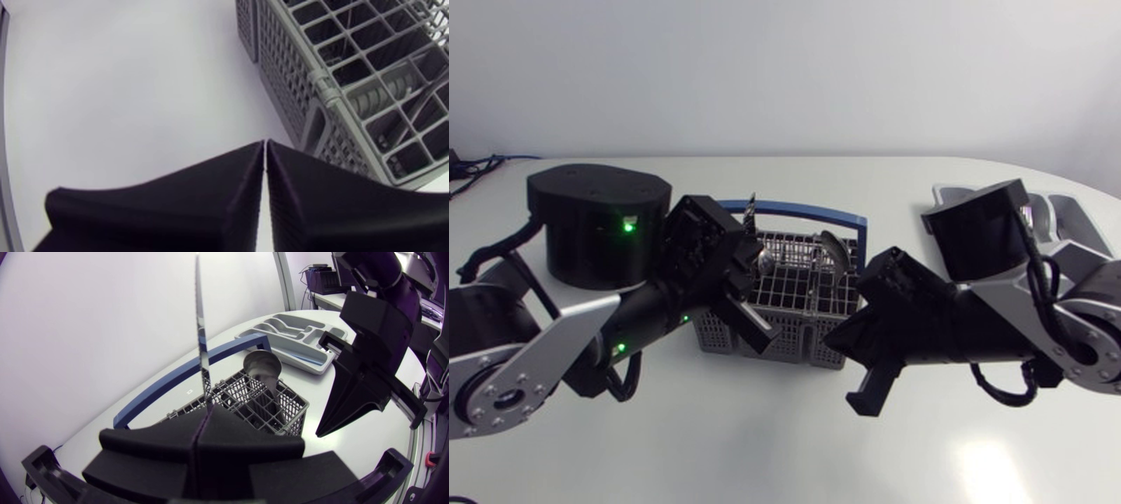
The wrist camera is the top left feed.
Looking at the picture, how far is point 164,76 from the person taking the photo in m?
0.292

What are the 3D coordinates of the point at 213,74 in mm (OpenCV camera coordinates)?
(-10, -49, 287)

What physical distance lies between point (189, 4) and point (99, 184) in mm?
221

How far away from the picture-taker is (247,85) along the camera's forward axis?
0.277 metres

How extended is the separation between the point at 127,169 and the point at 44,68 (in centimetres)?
17.6

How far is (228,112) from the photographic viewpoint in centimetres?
26.8

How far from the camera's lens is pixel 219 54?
0.297 metres

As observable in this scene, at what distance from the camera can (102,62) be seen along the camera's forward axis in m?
0.309

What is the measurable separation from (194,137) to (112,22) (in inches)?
7.41

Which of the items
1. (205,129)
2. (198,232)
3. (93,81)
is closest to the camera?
(198,232)

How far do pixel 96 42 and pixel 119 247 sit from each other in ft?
1.075

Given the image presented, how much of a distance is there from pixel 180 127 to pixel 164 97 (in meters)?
0.037

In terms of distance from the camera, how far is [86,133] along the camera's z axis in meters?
0.273

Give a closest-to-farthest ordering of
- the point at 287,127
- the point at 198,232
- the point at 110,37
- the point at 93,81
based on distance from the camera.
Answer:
the point at 198,232 → the point at 287,127 → the point at 93,81 → the point at 110,37

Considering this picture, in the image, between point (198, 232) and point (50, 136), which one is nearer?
point (198, 232)

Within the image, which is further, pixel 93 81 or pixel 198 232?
pixel 93 81

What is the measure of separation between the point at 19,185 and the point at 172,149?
0.559 ft

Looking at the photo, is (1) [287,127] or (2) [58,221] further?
(1) [287,127]

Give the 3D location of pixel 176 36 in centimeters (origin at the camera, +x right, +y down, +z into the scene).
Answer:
(-5.3, -9.3, 31.3)

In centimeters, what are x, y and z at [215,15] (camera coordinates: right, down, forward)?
(-1.2, -12.1, 32.2)

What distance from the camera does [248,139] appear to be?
254mm

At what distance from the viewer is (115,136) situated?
269 millimetres

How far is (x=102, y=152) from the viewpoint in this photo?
263 mm
